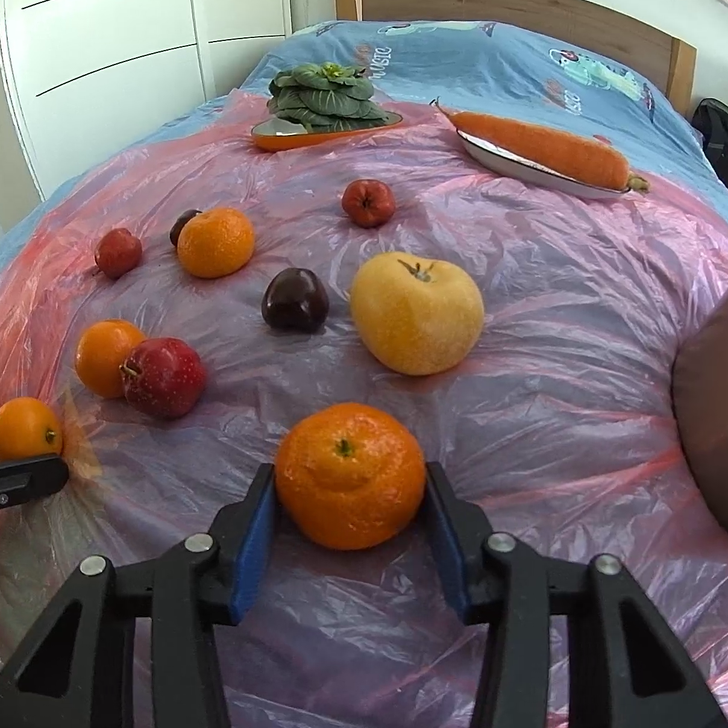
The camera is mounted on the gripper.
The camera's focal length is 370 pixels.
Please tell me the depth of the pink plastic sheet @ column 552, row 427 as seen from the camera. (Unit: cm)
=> The depth of the pink plastic sheet @ column 552, row 427 is 12.0 cm.
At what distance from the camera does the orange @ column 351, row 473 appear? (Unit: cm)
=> Measured from the camera, the orange @ column 351, row 473 is 9.3 cm away.
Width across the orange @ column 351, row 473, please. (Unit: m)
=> The orange @ column 351, row 473 has a width of 0.042 m.
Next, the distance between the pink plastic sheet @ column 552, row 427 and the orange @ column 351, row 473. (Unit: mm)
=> Measured point to point, the pink plastic sheet @ column 552, row 427 and the orange @ column 351, row 473 are 78 mm apart.
